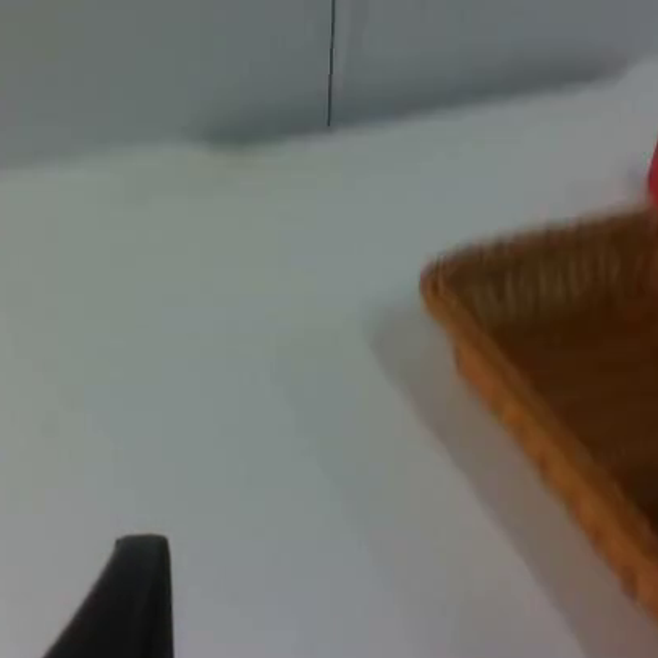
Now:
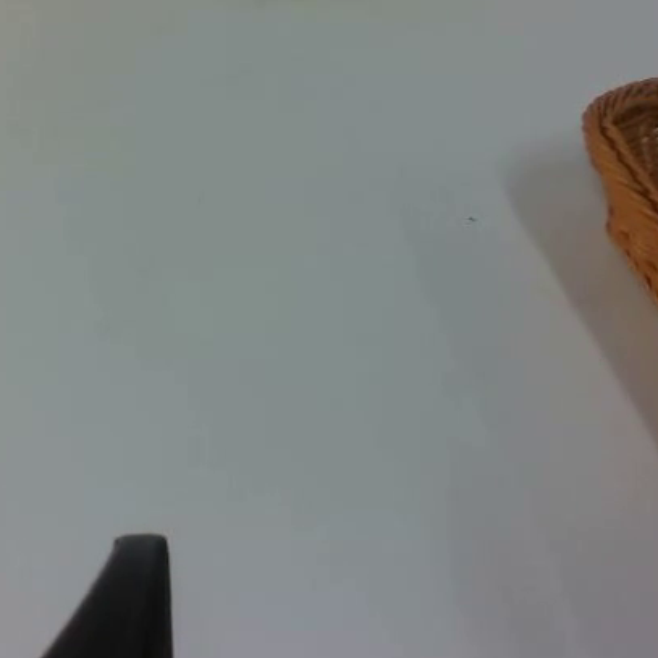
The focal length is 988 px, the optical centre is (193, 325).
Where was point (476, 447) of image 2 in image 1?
[362, 583]
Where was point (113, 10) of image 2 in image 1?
[4, 209]
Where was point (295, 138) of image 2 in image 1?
[177, 312]
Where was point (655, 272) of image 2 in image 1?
[501, 406]
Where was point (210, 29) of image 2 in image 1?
[94, 220]
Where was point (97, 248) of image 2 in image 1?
[2, 431]
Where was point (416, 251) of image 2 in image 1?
[294, 406]
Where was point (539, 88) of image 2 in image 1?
[387, 250]
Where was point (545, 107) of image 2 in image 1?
[394, 267]
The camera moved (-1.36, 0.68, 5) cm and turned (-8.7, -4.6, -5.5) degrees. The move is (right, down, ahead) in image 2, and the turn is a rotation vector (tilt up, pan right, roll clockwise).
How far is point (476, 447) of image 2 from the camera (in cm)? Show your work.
Same point in image 1: (362, 583)
Lens distortion: small
Corrected for the turn = (362, 583) rotated by (8.7, 4.6, 5.5) degrees = (421, 449)
Disparity in x = 421 − 476 = -55 px
Pixels from centre = 421 − 193 = 228 px
Depth = (focal length × move right − pixels from centre × move ahead) ÷ disparity = (988 × (-1.36) − 228 × 5) ÷ (-55) = (-1343.68 − 1140) ÷ (-55) = -2483.68 ÷ (-55) = 45.2 cm
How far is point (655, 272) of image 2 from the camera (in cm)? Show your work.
Same point in image 1: (501, 406)
Lens distortion: small
Corrected for the turn = (501, 406) rotated by (8.7, 4.6, 5.5) degrees = (587, 290)
Disparity in x = 587 − 655 = -68 px
Pixels from centre = 587 − 193 = 394 px
Depth = (focal length × move right − pixels from centre × move ahead) ÷ disparity = (988 × (-1.36) − 394 × 5) ÷ (-68) = (-1343.68 − 1970) ÷ (-68) = -3313.68 ÷ (-68) = 48.7 cm
